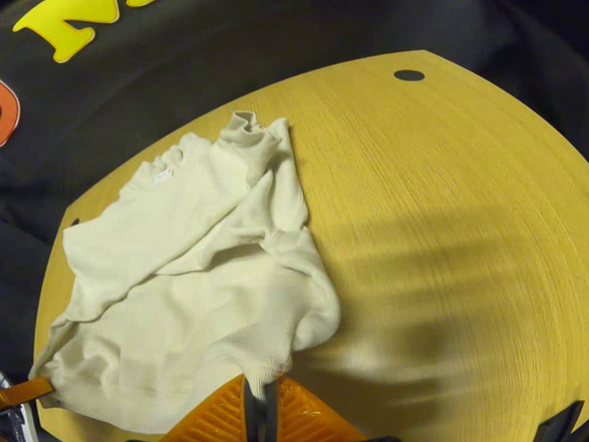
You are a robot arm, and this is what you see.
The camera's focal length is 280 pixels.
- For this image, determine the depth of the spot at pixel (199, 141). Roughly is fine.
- 45 cm
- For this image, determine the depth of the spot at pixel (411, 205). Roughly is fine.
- 25 cm
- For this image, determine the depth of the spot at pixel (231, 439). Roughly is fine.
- 6 cm
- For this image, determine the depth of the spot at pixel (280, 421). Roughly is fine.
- 8 cm
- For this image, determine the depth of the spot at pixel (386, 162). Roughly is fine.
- 30 cm
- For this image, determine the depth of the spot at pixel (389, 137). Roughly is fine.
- 32 cm
